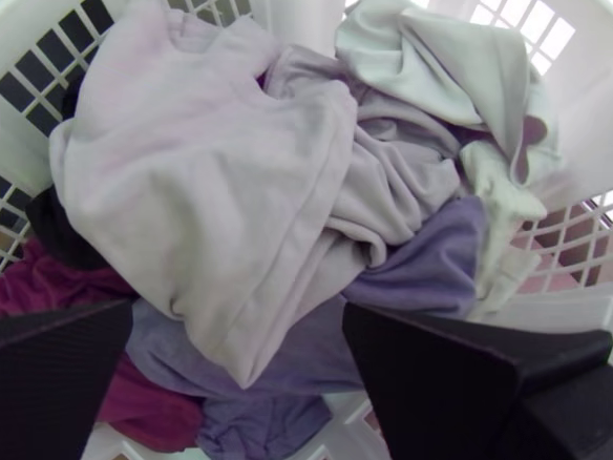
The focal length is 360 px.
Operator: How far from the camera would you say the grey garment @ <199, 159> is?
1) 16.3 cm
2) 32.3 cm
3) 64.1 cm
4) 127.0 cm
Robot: 1
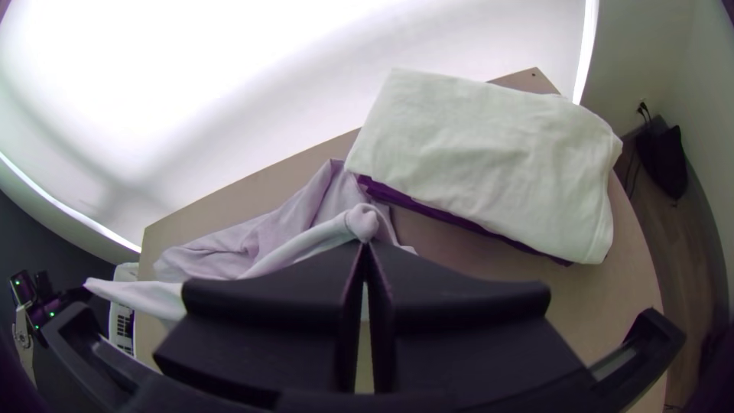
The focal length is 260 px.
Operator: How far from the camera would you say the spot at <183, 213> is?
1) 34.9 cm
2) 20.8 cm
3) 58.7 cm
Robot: 3
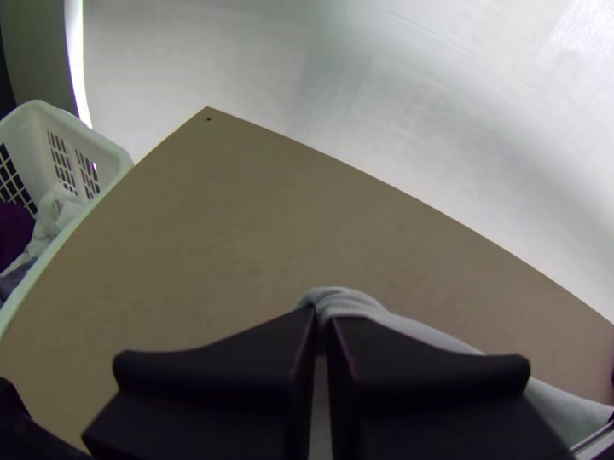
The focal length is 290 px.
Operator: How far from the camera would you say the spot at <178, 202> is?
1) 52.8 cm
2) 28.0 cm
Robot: 2
